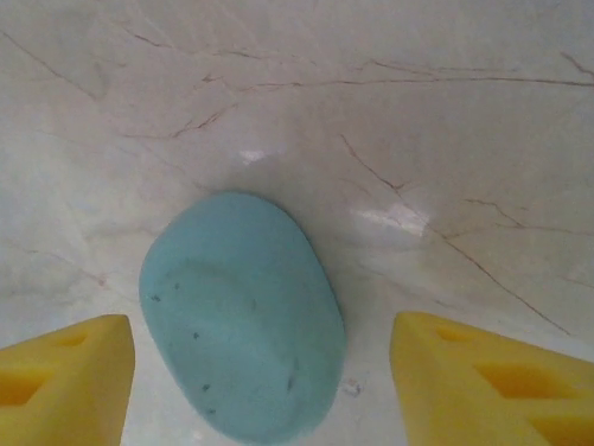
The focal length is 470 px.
Q1. Relative to the gripper, how far over to the left or right is the blue case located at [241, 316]? Tell me briefly.
A1. About 0.004m left, I think.

